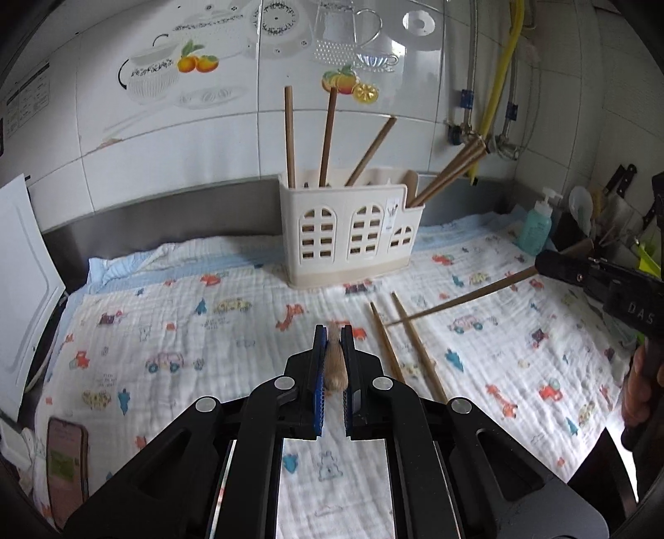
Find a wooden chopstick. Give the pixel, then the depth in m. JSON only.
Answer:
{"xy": [334, 360], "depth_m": 0.121}

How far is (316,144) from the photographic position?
0.387 m

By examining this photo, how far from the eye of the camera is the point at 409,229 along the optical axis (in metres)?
0.350

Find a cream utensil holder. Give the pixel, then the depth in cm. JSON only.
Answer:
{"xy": [351, 236], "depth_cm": 31.7}

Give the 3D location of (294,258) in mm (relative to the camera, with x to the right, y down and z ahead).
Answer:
(-51, -12, 320)

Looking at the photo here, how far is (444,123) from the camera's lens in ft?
1.384

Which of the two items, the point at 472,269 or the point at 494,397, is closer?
the point at 494,397

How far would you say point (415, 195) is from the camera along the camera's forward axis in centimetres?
35.3

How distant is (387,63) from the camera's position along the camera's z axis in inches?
12.82

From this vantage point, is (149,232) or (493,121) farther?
(493,121)

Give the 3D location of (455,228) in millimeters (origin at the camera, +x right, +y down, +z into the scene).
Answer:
(270, -90, 527)

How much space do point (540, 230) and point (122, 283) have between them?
0.827 meters

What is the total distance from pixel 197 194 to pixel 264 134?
14.1 cm

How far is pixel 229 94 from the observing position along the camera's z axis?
293mm

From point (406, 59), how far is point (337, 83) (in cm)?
14.2

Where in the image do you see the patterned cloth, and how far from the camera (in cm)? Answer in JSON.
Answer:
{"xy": [174, 332], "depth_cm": 26.4}

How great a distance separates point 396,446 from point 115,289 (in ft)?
1.497

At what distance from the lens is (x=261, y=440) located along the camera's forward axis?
4.9 centimetres

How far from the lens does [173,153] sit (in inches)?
12.38

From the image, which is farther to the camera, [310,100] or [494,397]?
[310,100]
